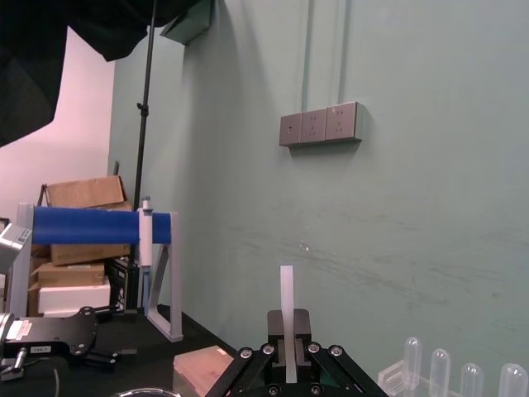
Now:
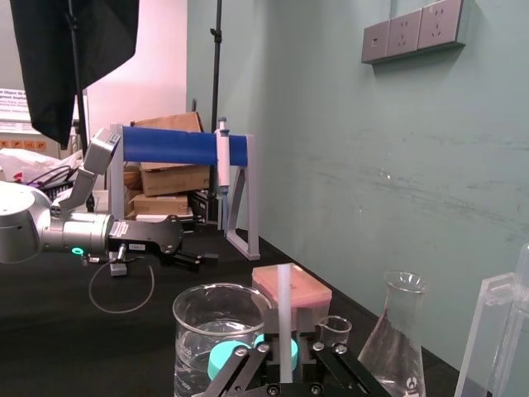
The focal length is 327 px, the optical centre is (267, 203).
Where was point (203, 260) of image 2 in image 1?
[120, 357]
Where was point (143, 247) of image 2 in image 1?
[48, 349]
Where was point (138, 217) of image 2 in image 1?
[42, 290]
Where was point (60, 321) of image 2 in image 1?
out of view
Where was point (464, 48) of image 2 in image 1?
[361, 143]
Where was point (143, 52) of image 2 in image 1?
[61, 112]
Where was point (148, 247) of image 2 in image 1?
[54, 349]
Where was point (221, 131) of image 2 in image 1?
[145, 211]
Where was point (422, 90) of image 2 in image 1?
[331, 173]
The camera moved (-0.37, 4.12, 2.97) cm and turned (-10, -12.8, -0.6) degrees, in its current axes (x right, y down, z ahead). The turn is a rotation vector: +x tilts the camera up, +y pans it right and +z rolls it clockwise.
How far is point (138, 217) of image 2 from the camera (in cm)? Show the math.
Same point in image 1: (42, 290)
Lens distortion: small
Without the rotation = (42, 290) rotated by (10, 12.8, 0.6) degrees = (141, 223)
Disparity in y = 223 - 217 = 6 px, too small to triangulate
Estimated depth: about 176.3 cm
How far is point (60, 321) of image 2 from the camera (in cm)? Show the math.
Same point in image 1: out of view, so can't triangulate
Estimated depth: about 45.3 cm
